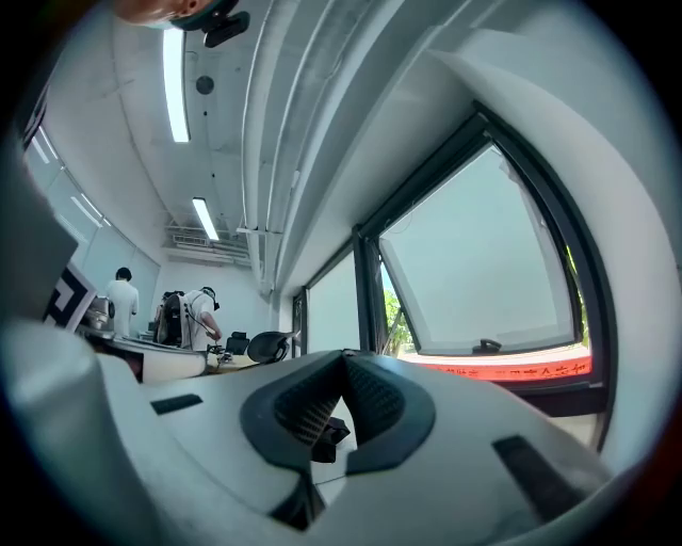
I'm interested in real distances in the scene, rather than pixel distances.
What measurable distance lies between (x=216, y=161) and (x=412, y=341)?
317.7cm

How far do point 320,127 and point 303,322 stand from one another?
2.38 metres

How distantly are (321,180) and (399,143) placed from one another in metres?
0.54

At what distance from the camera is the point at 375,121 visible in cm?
45.2

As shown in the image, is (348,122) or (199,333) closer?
(348,122)

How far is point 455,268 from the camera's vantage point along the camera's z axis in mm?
642

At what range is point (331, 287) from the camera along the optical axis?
1663 mm

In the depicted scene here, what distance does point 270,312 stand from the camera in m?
3.57

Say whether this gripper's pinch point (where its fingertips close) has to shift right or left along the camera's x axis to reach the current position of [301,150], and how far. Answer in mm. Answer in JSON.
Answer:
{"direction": "left", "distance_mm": 209}

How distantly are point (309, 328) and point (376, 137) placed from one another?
2.38 m

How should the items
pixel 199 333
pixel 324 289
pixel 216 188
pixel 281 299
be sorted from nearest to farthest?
pixel 199 333, pixel 324 289, pixel 216 188, pixel 281 299

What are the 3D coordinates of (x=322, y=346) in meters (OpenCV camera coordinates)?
(-0.226, 0.908, 1.782)

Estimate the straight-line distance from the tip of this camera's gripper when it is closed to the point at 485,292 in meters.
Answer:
0.75

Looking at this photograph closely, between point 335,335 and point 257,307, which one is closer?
point 335,335

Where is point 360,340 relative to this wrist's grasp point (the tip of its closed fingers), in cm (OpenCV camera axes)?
(11.2, 34.3, 73.6)

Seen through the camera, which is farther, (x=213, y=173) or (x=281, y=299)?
(x=281, y=299)

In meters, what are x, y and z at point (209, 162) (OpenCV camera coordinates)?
(-1.982, -1.593, 1.748)

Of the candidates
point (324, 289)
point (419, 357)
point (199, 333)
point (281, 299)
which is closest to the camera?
point (419, 357)

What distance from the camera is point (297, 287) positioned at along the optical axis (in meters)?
2.54

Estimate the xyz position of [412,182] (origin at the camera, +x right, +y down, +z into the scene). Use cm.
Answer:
(31.2, -37.6, 62.4)

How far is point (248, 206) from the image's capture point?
111.3 centimetres

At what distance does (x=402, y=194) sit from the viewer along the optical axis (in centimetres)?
68.3

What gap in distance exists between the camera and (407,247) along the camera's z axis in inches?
33.60

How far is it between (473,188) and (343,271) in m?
1.12

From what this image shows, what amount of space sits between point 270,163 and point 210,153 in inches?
38.05

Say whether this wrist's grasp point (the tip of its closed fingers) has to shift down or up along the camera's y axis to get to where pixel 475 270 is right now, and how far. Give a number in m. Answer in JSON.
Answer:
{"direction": "up", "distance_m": 0.047}

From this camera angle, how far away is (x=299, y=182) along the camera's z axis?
1150 millimetres
